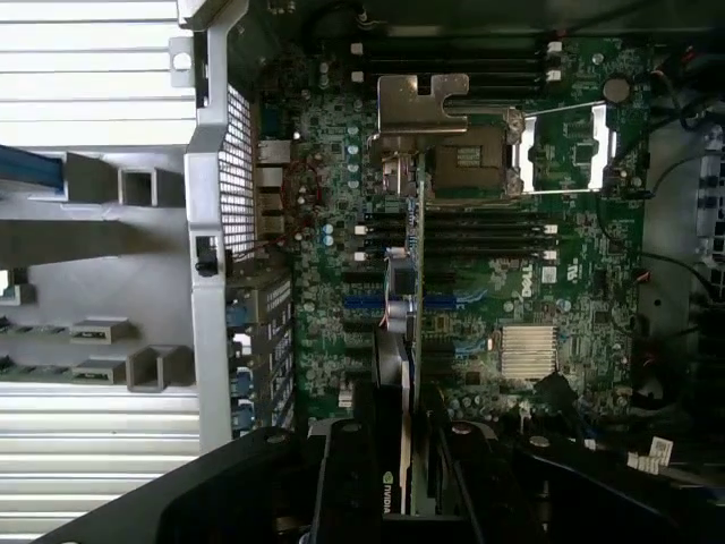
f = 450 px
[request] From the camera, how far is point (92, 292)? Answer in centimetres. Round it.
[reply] 39 centimetres
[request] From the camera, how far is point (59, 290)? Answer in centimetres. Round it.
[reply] 39 centimetres
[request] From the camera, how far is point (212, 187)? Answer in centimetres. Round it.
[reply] 21 centimetres
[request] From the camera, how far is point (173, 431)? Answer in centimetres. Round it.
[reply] 41 centimetres
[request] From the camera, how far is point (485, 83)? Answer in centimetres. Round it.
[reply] 34 centimetres
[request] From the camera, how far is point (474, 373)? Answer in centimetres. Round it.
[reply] 37 centimetres
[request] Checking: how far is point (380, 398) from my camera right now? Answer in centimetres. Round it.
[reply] 14 centimetres
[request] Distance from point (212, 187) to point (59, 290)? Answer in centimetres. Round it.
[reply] 27 centimetres
